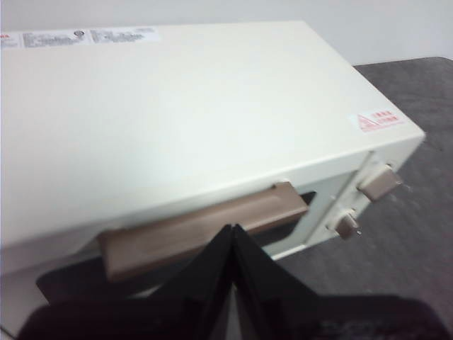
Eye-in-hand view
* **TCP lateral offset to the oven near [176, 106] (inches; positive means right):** -1.7
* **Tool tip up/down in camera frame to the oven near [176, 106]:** up
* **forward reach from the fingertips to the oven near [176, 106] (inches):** 5.6
